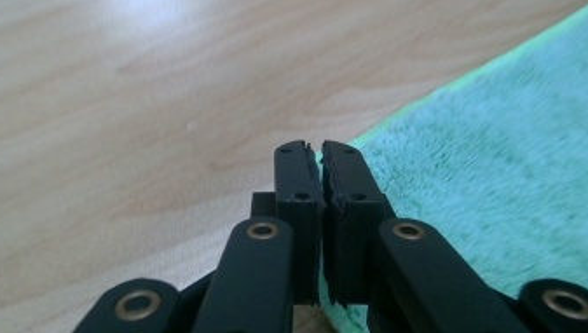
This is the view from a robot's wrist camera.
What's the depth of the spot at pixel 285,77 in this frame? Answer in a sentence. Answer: The camera sees the spot at pixel 285,77 at a depth of 14.6 cm.
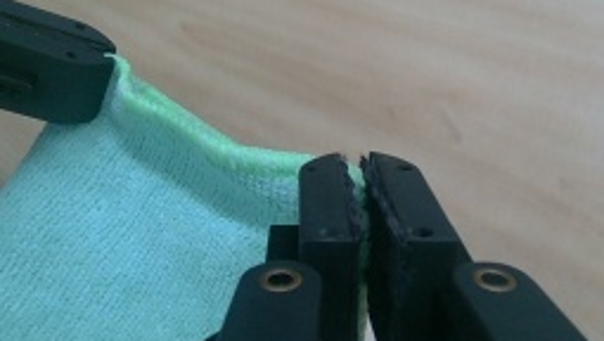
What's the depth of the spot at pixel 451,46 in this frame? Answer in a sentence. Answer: The camera sees the spot at pixel 451,46 at a depth of 22.9 cm.
